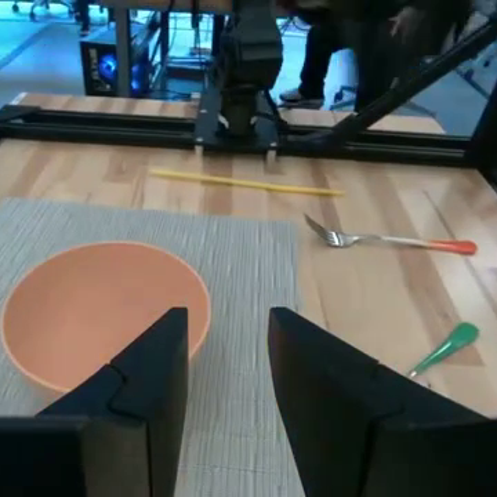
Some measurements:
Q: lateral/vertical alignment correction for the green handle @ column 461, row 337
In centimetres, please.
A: It needs 23.3 cm right and 15.2 cm down.
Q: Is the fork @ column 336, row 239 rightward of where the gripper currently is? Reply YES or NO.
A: YES.
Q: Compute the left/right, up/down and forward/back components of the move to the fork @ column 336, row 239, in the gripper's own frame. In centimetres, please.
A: Move the gripper 15.3 cm right, 10.4 cm down and 38.7 cm forward.
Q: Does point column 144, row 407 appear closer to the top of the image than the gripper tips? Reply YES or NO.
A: NO.
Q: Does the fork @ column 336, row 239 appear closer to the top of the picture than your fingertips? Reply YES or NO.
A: YES.
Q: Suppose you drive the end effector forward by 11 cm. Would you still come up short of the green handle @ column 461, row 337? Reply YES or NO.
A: YES.
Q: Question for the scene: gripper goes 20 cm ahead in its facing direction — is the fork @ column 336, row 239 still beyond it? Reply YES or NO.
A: YES.
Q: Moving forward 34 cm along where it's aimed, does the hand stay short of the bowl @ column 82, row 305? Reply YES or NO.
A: NO.
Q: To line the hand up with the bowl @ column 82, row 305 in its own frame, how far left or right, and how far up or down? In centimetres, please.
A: The sideways and vertical offset from the gripper's axis to the bowl @ column 82, row 305 is 10.2 cm left and 11.3 cm down.
